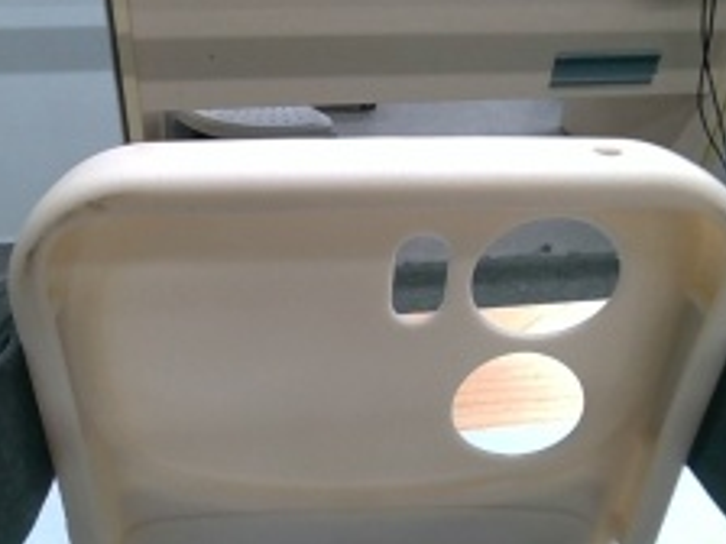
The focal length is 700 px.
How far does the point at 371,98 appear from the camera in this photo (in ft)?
4.431

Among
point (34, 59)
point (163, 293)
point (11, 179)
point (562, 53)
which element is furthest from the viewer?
point (562, 53)

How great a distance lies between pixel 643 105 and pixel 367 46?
2.331 feet

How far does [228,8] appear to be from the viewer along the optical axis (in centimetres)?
118.5

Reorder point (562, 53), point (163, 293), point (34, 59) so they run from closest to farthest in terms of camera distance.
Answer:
1. point (163, 293)
2. point (34, 59)
3. point (562, 53)

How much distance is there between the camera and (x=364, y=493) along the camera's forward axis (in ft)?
0.309

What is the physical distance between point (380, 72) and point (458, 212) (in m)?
1.302

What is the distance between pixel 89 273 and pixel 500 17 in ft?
4.397

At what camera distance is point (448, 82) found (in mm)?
1365

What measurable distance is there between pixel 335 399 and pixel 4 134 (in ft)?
4.248

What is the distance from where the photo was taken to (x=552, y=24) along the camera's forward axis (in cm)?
132.9

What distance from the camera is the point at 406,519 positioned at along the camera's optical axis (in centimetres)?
9.8

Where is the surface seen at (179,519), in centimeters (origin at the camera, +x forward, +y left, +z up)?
(9.2, 2.5, -3.3)

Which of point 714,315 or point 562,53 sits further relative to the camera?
point 562,53

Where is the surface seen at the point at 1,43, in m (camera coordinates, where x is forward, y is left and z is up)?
(1.101, 0.600, 0.380)

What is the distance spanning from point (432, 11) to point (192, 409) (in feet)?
4.222

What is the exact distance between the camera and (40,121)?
1.186 metres

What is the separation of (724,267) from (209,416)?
61 mm

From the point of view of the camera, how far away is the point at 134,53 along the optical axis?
3.928 ft

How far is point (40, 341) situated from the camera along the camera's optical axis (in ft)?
0.234

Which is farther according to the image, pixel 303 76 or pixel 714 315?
pixel 303 76

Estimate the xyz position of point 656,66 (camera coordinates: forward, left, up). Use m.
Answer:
(1.429, -0.570, 0.405)

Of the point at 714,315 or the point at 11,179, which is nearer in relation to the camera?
the point at 714,315
